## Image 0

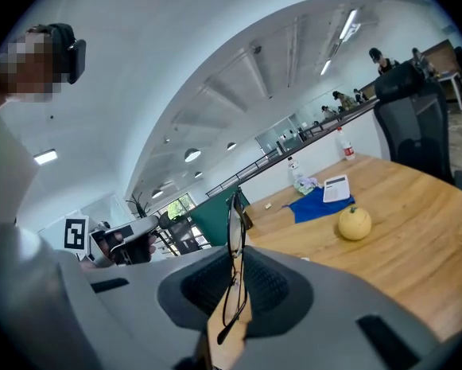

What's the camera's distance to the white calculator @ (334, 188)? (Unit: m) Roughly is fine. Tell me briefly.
The white calculator @ (334, 188) sits about 0.4 m away.
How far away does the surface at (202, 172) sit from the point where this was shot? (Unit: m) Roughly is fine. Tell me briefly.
It's about 6.9 m away.
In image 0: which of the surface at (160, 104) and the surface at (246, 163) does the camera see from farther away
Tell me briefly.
The surface at (246, 163) is further away.
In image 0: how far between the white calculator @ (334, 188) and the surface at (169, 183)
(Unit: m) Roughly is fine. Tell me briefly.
approx 6.0 m
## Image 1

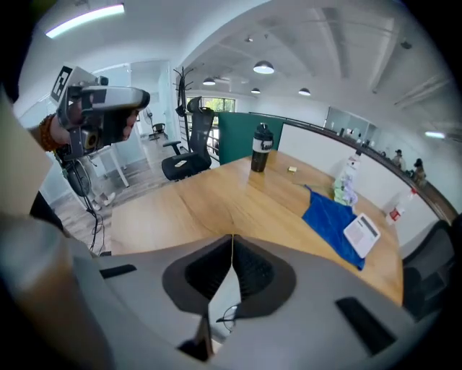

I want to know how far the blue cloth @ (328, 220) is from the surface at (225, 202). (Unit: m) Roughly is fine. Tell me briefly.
Roughly 0.4 m in a straight line.
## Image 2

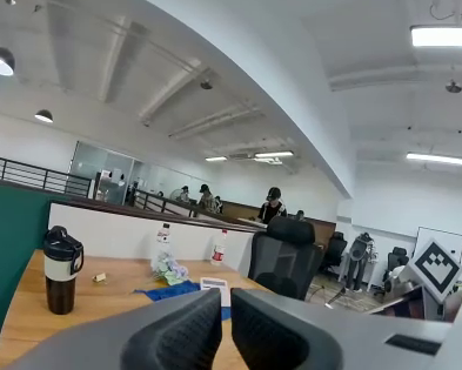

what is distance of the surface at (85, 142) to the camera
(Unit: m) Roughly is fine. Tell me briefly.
The surface at (85, 142) sits about 4.1 m away.
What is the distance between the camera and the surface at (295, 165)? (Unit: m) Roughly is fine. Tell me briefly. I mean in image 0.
Estimated at 0.7 m.
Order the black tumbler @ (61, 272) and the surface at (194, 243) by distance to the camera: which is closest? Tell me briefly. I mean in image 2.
Going with the black tumbler @ (61, 272).
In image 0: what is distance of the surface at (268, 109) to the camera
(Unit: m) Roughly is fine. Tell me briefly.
About 4.6 m.
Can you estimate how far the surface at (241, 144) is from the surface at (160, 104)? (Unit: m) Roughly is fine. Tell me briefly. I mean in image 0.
roughly 5.0 m
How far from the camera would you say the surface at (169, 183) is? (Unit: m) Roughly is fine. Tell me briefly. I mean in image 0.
The depth is 5.3 m.
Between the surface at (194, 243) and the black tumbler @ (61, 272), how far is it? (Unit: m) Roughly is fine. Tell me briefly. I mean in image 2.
Best guess: 0.7 m.
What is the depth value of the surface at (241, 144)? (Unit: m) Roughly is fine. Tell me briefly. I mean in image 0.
It's 5.9 m away.
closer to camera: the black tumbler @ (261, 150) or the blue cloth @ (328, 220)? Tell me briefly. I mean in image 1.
Should be the blue cloth.
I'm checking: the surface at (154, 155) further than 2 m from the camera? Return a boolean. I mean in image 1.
true
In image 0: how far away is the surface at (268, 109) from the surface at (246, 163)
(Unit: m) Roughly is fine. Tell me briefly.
Around 2.8 m.
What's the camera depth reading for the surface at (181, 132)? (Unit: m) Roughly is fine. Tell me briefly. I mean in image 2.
Approximately 5.2 m.
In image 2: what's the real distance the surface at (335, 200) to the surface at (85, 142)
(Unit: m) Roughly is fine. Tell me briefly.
Straight line: 7.1 m.
